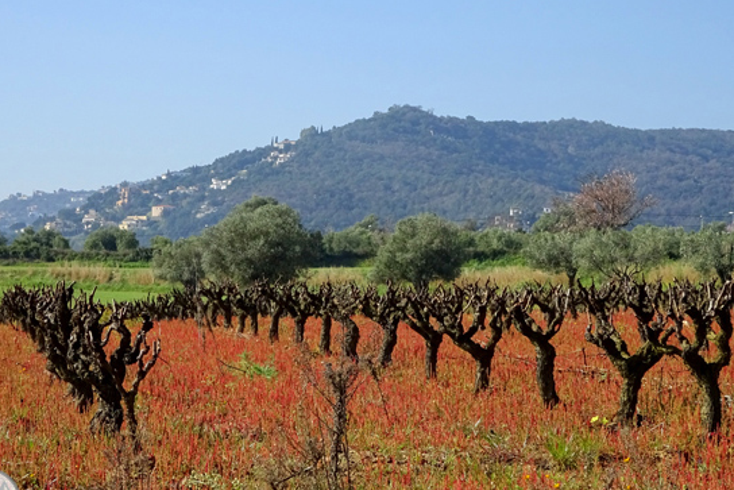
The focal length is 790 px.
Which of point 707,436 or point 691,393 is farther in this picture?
point 691,393

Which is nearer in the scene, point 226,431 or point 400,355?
point 226,431

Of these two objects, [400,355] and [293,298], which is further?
[293,298]

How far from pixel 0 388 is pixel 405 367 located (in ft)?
27.9

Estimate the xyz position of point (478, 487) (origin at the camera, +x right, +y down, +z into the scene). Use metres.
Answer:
(1.09, 2.38, 7.77)

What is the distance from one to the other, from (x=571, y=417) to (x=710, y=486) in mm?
3914

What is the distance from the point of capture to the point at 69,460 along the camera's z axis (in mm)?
9144

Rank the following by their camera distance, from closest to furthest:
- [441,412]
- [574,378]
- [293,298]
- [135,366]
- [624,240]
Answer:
1. [441,412]
2. [574,378]
3. [135,366]
4. [293,298]
5. [624,240]

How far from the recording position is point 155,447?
9964 mm

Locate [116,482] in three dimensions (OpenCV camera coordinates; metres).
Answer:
(-2.02, 1.92, 6.48)

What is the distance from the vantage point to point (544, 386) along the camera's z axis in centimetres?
1303

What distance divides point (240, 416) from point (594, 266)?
151 feet

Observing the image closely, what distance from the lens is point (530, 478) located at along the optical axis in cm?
785

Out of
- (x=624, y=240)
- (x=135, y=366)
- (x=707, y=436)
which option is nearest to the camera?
(x=707, y=436)

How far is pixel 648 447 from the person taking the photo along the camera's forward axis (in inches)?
388

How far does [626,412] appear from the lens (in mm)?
11011

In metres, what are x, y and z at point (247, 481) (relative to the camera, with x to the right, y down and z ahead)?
(-1.20, 2.37, 8.03)

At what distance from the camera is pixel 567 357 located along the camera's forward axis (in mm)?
19699

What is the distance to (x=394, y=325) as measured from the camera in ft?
65.0

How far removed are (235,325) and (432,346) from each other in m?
19.7

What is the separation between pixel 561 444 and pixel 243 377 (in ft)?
28.6

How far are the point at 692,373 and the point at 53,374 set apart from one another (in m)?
12.8

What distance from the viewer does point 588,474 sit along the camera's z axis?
8.87m
